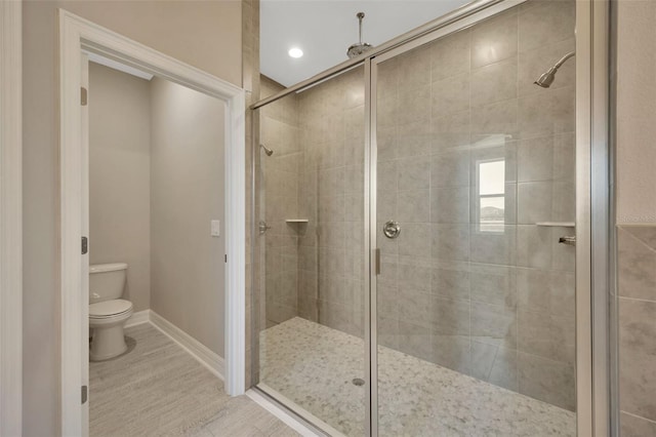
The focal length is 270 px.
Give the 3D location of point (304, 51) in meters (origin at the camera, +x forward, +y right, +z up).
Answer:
(2.41, -0.20, 1.47)

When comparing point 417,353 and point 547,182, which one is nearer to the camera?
point 547,182

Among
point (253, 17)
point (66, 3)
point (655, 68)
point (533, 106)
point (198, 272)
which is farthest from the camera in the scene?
point (198, 272)

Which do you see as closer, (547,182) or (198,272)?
(547,182)

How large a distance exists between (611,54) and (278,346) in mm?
2300

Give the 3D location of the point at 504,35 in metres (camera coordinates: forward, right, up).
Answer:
(1.40, 0.91, 0.94)

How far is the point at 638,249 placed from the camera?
74cm

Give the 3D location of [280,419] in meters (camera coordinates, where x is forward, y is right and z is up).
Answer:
(1.58, -0.28, -1.16)

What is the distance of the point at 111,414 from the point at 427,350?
2.04 metres

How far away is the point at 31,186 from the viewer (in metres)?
1.08

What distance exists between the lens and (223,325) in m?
1.97

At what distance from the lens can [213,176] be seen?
2072 mm

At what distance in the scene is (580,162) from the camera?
89 centimetres

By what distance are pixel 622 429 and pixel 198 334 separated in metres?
2.45

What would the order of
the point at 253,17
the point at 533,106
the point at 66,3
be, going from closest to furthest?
the point at 66,3, the point at 533,106, the point at 253,17

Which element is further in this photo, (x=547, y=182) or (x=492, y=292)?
(x=492, y=292)

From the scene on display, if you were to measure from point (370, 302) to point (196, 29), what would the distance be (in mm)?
1840

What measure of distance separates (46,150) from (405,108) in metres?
1.86

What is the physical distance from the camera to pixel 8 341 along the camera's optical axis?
3.32ft

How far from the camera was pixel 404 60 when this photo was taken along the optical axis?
148 centimetres

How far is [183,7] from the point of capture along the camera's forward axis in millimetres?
1532

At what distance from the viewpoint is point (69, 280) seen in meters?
1.16

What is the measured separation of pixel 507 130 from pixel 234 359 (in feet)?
7.19
